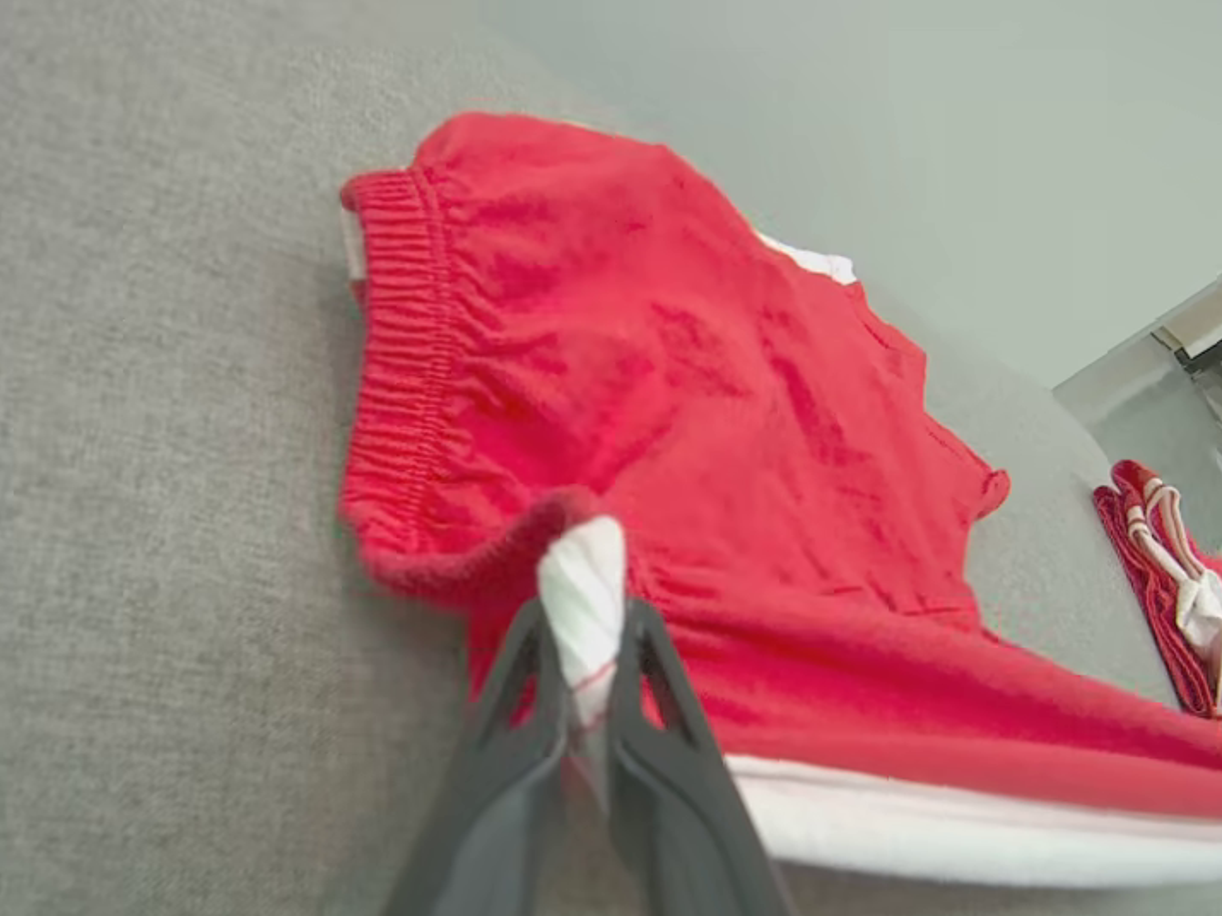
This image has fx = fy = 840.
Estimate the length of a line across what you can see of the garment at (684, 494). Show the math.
Actual size: about 23.0 cm
Edge pixels: (342, 196), (1129, 882)
Size in pixels = sqrt((1129 - 342)^2 + (882 - 196)^2) = 1044 px
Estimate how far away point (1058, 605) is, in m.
0.385
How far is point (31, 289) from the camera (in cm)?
15.8
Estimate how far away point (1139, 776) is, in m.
0.194
